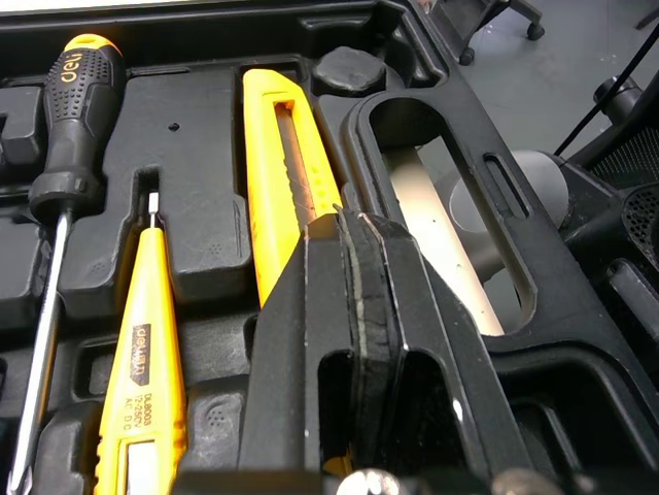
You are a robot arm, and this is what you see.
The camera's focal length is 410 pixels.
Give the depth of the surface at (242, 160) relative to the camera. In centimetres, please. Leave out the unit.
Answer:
13.2
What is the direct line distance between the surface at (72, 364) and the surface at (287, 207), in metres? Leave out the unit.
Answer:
0.070
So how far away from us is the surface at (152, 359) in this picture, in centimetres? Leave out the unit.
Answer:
9.6
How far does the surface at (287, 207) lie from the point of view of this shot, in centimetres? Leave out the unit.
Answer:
11.3
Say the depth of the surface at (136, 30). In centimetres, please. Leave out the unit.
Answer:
15.9
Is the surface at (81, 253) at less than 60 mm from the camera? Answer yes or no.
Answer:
No.
